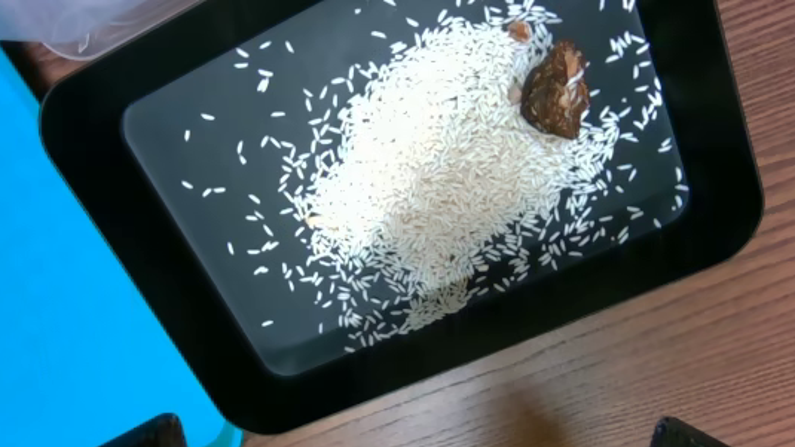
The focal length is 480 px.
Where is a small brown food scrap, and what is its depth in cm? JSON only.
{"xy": [556, 97], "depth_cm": 20.4}
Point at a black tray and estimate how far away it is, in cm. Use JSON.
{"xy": [265, 400], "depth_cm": 26.3}
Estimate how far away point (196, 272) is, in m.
0.256
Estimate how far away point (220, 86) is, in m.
0.229
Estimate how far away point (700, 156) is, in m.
0.225
